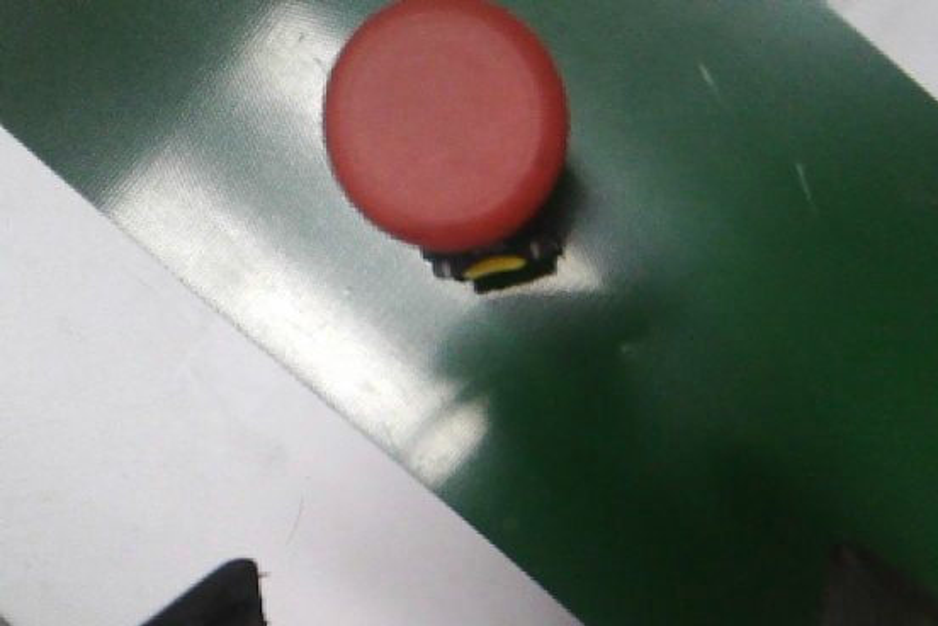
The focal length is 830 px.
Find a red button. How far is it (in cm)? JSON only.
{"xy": [447, 119], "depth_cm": 11.1}
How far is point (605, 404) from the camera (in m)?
0.20
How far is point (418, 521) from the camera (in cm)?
28.1
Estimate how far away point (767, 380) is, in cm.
20.3
